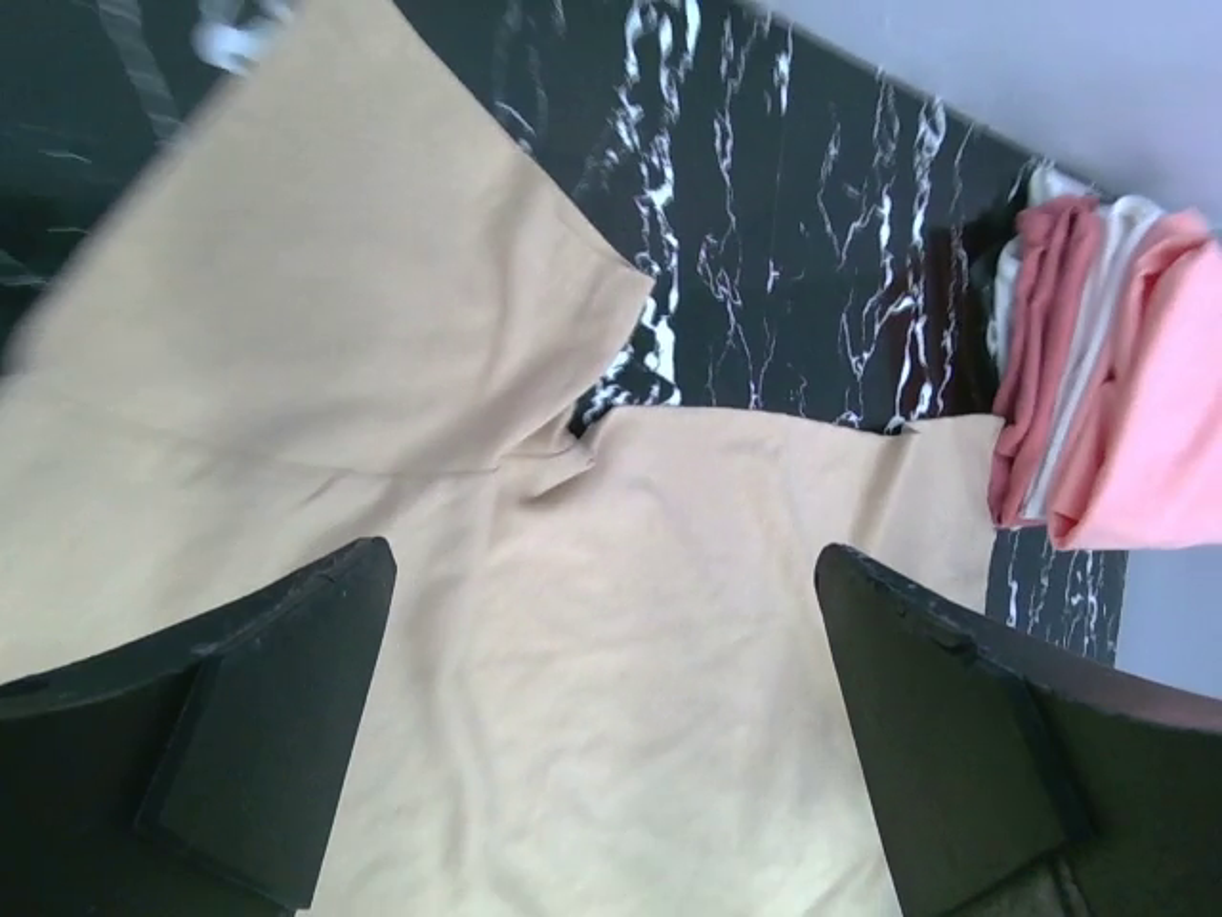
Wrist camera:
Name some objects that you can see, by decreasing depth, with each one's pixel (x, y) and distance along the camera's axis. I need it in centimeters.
1. pink folded cloth: [1060, 239], 48.8 cm
2. pink folded cloth: [1140, 467], 48.6 cm
3. beige cloth: [344, 306], 27.6 cm

